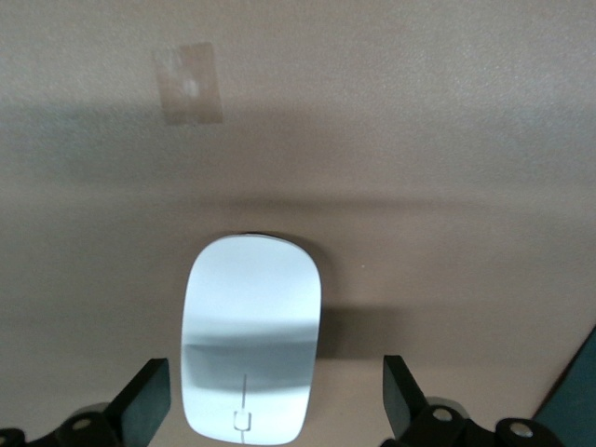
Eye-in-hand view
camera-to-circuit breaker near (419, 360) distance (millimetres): circuit breaker not visible
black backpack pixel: not in frame
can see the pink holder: N
